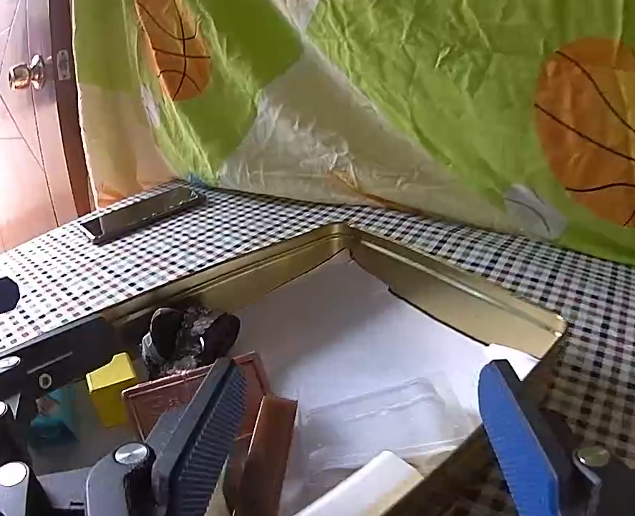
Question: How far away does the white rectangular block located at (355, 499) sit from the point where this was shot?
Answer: 5.6 inches

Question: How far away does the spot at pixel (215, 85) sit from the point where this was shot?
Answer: 19.9 inches

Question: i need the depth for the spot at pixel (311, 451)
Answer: 7.7 inches

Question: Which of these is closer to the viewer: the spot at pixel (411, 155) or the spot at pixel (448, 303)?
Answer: the spot at pixel (448, 303)

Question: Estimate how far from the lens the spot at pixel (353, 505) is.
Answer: 5.5 inches

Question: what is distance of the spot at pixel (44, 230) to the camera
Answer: 34.5 inches

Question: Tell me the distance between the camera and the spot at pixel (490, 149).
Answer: 14.4 inches

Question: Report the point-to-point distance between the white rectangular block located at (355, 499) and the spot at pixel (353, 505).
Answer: 0.1 inches

